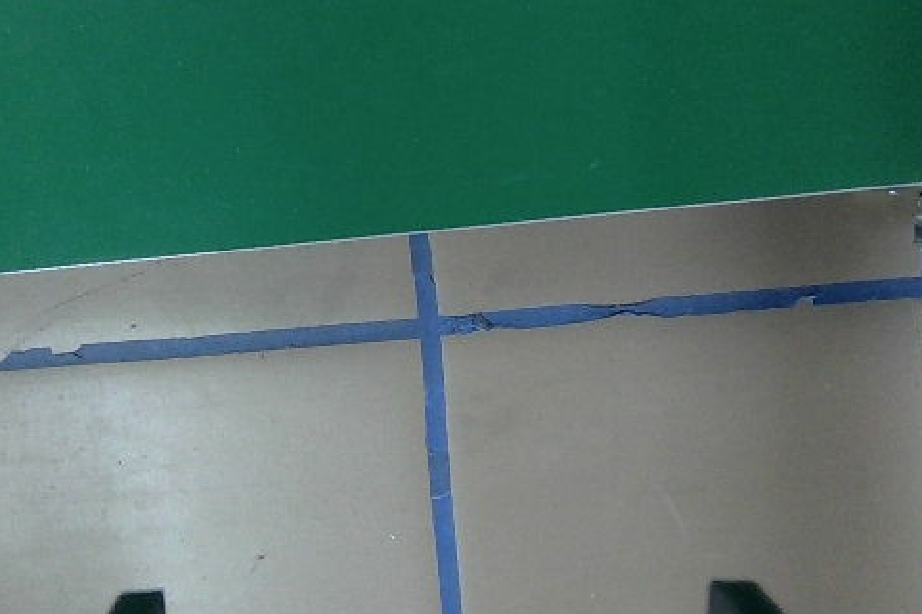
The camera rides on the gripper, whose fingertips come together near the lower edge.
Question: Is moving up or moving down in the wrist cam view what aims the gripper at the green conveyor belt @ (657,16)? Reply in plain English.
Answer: Head up to aim at the green conveyor belt @ (657,16).

